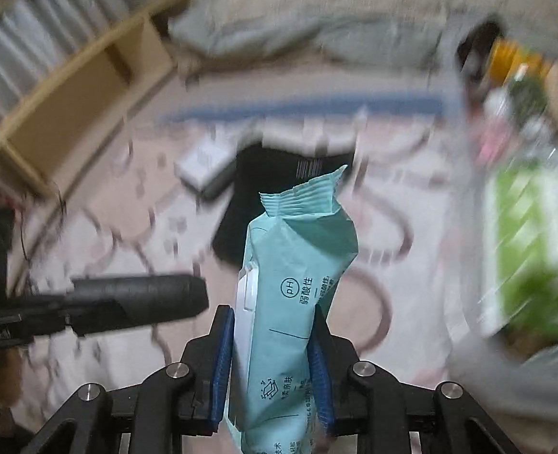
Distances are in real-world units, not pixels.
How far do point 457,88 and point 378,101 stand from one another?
1.119ft

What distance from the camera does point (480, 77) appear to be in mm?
238

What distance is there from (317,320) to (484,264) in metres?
0.10

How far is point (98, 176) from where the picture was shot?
0.69 m

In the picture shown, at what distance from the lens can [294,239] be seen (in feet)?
0.35

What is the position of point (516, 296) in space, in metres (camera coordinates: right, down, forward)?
(0.124, 0.034, 0.114)

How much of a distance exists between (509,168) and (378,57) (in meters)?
0.57

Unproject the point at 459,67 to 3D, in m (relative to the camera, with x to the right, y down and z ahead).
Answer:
(0.200, -0.177, 0.248)

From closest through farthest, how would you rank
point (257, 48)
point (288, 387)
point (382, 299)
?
point (288, 387) → point (382, 299) → point (257, 48)

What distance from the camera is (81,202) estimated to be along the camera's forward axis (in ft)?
2.11

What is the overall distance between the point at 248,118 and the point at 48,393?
2.213 feet

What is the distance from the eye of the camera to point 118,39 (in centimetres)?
91.1

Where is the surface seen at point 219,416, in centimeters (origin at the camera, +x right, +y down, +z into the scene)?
(-1.6, 5.1, 6.6)

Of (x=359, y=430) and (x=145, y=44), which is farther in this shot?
(x=145, y=44)

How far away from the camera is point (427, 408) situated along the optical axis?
63mm

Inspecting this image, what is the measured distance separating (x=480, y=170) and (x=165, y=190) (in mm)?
538

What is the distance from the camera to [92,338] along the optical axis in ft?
1.23

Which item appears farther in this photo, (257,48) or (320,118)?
(257,48)

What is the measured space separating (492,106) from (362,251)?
22.2 cm

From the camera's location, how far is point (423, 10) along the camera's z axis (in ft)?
1.62

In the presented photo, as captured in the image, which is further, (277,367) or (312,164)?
(312,164)

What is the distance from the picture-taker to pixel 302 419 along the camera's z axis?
9.4cm

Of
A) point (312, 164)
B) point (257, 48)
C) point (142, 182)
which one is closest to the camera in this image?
point (312, 164)
